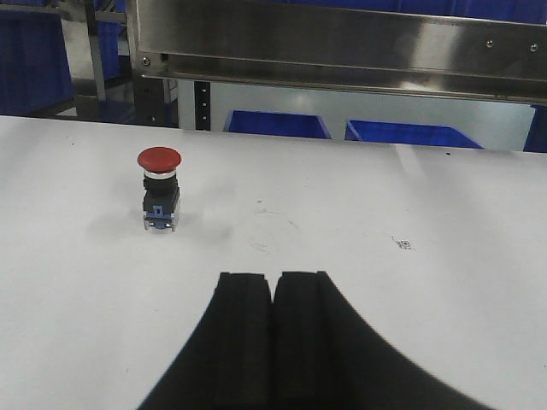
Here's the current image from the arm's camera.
Operator: What's the difference between how far the steel shelf rail near (342, 43) is and how far the red mushroom-head button near (160, 189) is from the camera?
Robot: The steel shelf rail near (342, 43) is farther from the camera than the red mushroom-head button near (160, 189) by 13.9 cm.
Operator: Pixel (538, 285) or pixel (133, 131), which one's closer?
Robot: Checking pixel (133, 131) against pixel (538, 285), the one with less depth is pixel (538, 285).
Operator: How far does pixel (539, 68) lie from the point of view of this shot?
Robot: Seen from the camera, pixel (539, 68) lies at a depth of 56.3 cm.
Operator: What distance is there between the red mushroom-head button near (160, 189) and the steel shelf rail near (342, 43)?
Robot: The distance from the red mushroom-head button near (160, 189) to the steel shelf rail near (342, 43) is 29.7 cm.
Operator: Of pixel (33, 310) and pixel (44, 147), which sits deeper in the scene?
Robot: Of pixel (33, 310) and pixel (44, 147), the one farther from the camera is pixel (44, 147).
Operator: I'd like the distance from the camera to pixel (426, 266).
Robot: The camera sees pixel (426, 266) at a depth of 40.0 cm.
